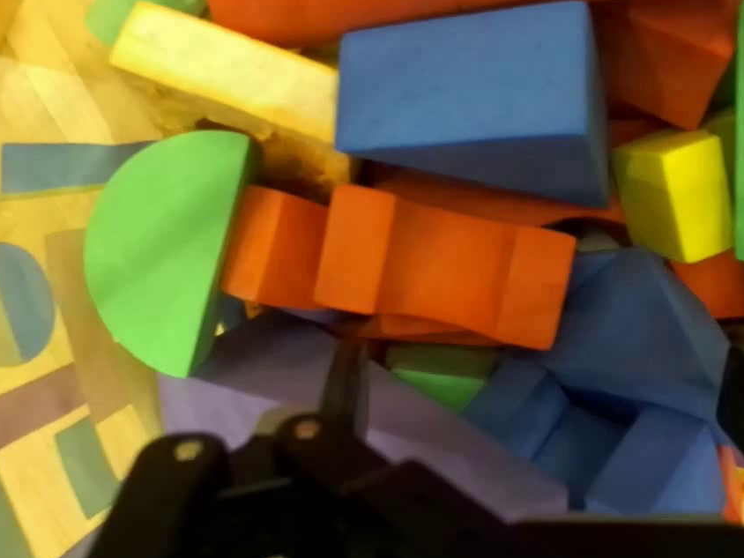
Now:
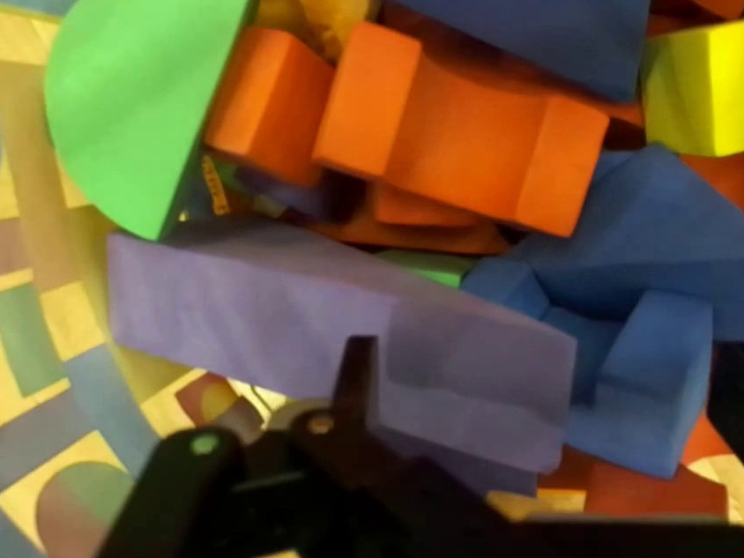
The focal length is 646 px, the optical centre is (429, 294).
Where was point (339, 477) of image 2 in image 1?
on the gripper
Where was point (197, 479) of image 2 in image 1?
on the gripper
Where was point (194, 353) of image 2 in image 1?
hidden
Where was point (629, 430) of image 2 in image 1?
hidden
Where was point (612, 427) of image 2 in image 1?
hidden
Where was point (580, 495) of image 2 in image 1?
out of view
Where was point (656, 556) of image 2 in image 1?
on the gripper
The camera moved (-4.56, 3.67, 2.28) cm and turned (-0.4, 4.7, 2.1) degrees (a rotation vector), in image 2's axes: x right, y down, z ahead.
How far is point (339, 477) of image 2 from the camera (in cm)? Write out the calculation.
Same point in image 1: it moves with the camera, so can't triangulate
Depth ≈ 9.8 cm
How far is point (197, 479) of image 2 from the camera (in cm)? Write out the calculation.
Same point in image 1: it moves with the camera, so can't triangulate
Depth ≈ 9.8 cm
